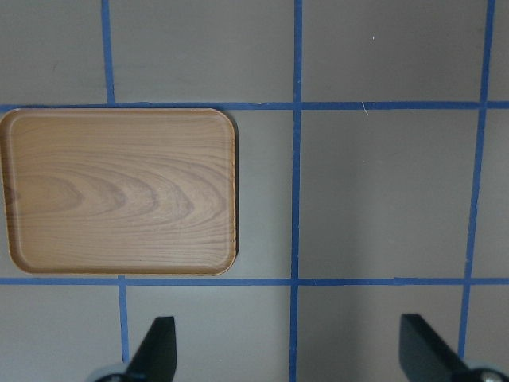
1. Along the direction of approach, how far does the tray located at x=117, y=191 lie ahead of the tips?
33.7 centimetres
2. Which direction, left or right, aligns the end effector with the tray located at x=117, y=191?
Left
